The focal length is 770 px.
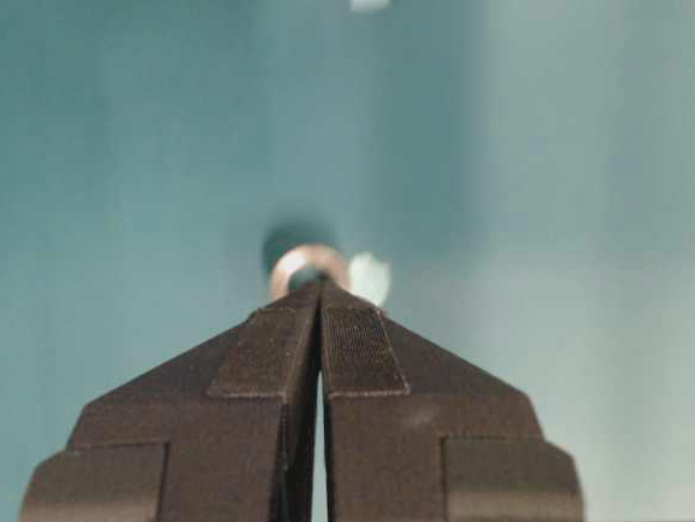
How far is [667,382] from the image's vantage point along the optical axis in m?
0.238

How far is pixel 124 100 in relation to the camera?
22.0 centimetres

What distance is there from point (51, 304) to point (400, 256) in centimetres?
10.6

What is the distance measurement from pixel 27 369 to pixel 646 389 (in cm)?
19.1

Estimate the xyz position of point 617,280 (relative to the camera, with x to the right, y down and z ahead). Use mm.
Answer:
(81, 6, 232)

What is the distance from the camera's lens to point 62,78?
0.714 ft

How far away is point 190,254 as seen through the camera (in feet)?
0.746

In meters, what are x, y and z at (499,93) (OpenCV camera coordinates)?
(0.044, -0.048, 0.221)

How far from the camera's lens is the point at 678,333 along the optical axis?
0.235 metres

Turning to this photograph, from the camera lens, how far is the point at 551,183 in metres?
0.226

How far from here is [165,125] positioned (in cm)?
22.1

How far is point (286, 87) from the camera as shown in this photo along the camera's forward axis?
220 mm

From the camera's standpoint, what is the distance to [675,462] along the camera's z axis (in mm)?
241

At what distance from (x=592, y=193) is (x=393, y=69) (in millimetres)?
69

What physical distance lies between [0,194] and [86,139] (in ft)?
0.100

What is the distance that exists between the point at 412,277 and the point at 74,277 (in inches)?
3.99

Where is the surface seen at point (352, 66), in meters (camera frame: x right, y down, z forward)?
(0.001, -0.056, 0.220)
